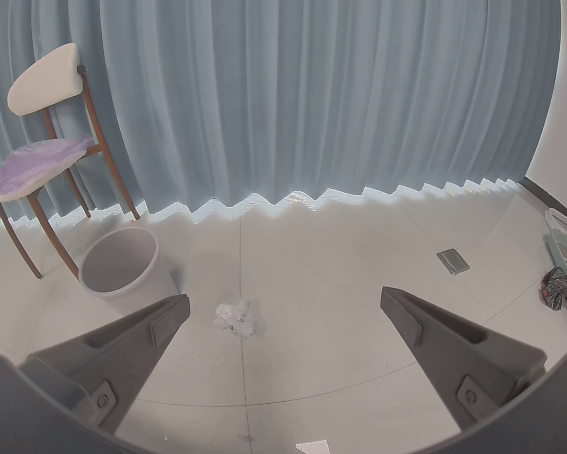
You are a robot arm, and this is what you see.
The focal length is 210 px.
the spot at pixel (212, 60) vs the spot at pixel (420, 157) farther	spot at pixel (420, 157)
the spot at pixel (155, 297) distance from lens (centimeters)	47
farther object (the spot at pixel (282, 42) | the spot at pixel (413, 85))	spot at pixel (413, 85)
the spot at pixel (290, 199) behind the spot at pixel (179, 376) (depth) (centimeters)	54
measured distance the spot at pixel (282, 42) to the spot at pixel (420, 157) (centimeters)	79
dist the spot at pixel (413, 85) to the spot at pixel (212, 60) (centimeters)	75
